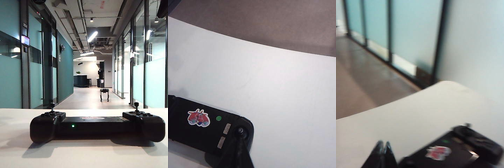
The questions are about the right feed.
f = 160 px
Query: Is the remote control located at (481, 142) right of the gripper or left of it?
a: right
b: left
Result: a: right
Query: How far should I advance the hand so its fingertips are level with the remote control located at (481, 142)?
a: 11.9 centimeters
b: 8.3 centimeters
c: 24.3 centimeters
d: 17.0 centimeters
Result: d: 17.0 centimeters
